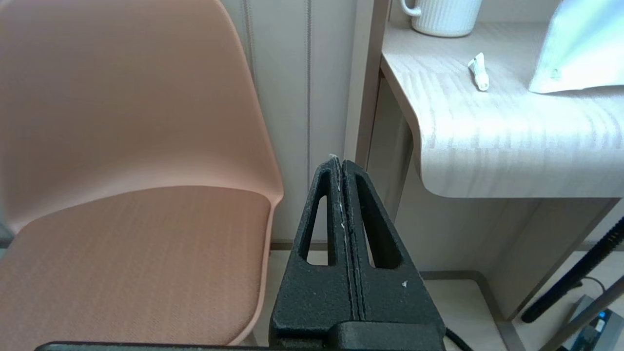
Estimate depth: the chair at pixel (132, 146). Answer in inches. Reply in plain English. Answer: The chair at pixel (132, 146) appears at a camera distance of 23.9 inches.
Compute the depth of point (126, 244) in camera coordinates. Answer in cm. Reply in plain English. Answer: The distance from the camera to point (126, 244) is 51.4 centimeters.
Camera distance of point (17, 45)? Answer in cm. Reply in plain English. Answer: From where the picture was taken, point (17, 45) is about 48.8 centimeters away.
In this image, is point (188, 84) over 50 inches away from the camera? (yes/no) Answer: No.
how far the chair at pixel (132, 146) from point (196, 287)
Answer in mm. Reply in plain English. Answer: The vector from the chair at pixel (132, 146) to point (196, 287) has a length of 324 millimeters.
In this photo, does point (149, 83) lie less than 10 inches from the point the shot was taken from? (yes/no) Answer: No.
